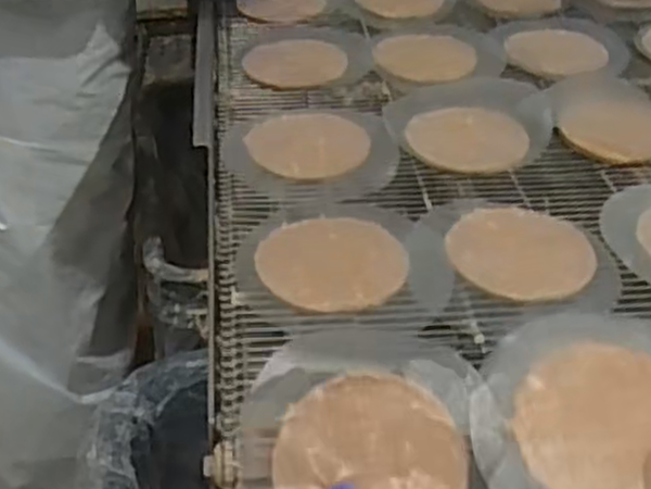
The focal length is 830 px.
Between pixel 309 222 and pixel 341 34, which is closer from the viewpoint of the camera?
pixel 309 222

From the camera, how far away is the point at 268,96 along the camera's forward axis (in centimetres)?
66.9

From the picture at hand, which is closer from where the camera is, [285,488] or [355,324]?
[285,488]

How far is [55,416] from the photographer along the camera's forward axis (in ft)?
2.90

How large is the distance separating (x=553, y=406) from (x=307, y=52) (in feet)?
1.40

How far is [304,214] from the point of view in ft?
1.72

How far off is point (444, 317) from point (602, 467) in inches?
4.64

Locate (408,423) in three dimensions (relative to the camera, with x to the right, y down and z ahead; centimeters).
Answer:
(3.8, 8.2, 38.1)

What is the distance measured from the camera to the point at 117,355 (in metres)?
0.92

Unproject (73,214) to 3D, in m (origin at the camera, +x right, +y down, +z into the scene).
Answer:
(-0.237, -0.028, 0.783)

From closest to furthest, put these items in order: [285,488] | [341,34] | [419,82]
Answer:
[285,488] → [419,82] → [341,34]

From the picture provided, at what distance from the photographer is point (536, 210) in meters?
0.54

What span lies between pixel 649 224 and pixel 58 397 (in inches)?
24.54

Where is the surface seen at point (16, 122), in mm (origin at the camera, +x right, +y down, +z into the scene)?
(-268, -106, 723)

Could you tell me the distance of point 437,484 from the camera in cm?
37.5

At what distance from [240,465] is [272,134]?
282mm

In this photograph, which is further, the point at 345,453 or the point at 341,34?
the point at 341,34

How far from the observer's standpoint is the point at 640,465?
1.201 ft

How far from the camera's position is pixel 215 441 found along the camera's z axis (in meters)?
0.39

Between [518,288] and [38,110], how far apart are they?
469 mm

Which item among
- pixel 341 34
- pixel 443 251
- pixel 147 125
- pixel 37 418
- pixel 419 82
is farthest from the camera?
pixel 147 125

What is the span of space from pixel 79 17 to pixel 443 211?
0.40 meters

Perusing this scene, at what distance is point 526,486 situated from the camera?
36.0 centimetres
